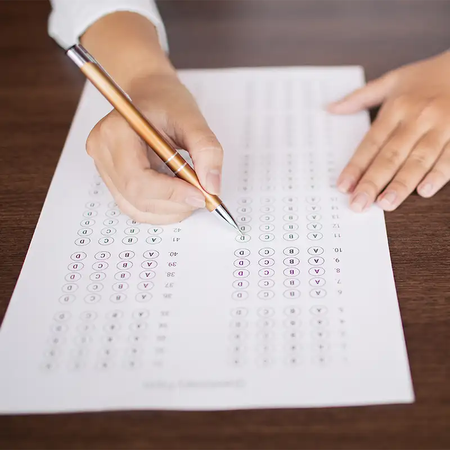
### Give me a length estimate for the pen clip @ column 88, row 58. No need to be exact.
approx. 4 cm

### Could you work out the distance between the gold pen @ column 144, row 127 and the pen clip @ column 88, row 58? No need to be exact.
approx. 4 cm

